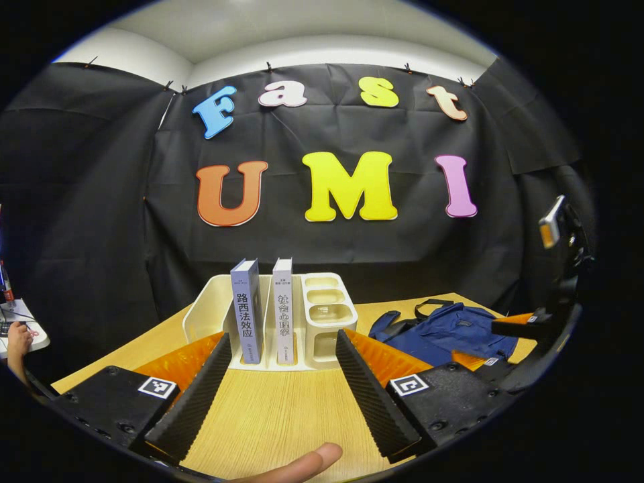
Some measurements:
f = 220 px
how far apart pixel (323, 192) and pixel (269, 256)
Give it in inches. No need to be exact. 13 in
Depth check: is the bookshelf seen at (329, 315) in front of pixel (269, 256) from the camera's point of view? yes
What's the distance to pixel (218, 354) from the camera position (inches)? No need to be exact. 4 in
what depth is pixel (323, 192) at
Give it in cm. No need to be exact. 76 cm
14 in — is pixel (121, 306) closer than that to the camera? no
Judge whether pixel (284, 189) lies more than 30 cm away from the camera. yes
